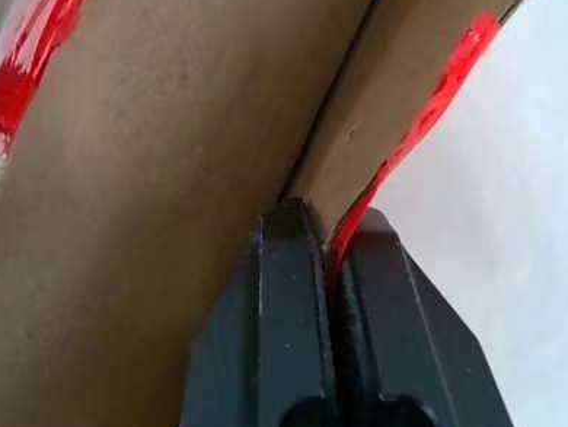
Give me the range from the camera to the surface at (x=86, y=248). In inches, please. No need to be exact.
In camera coordinates, the surface at (x=86, y=248) has a depth of 4 in.
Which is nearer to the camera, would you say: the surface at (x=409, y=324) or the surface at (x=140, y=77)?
Of the surface at (x=409, y=324) and the surface at (x=140, y=77), the shallower in depth is the surface at (x=409, y=324).
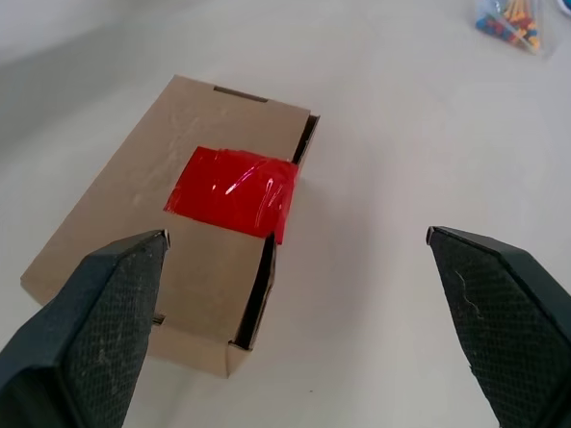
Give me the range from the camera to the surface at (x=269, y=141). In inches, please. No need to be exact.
In camera coordinates, the surface at (x=269, y=141) has a depth of 8 in.
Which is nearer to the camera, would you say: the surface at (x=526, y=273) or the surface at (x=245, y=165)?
Of the surface at (x=526, y=273) and the surface at (x=245, y=165), the shallower in depth is the surface at (x=526, y=273).
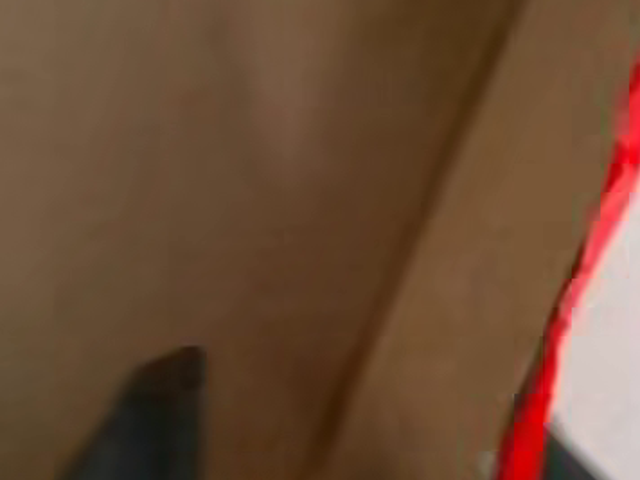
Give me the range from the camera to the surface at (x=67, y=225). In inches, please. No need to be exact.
In camera coordinates, the surface at (x=67, y=225) has a depth of 5 in.
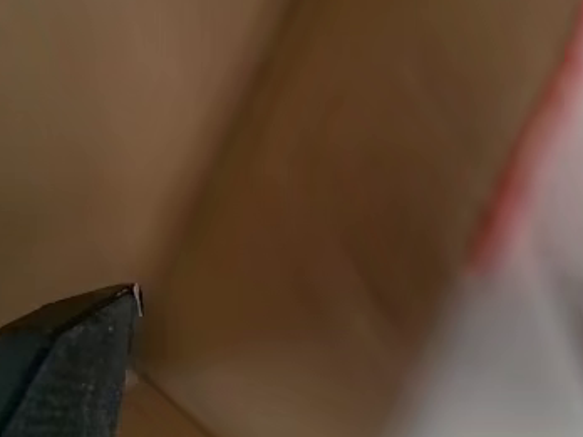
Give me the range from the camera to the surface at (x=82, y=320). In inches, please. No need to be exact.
In camera coordinates, the surface at (x=82, y=320) has a depth of 3 in.
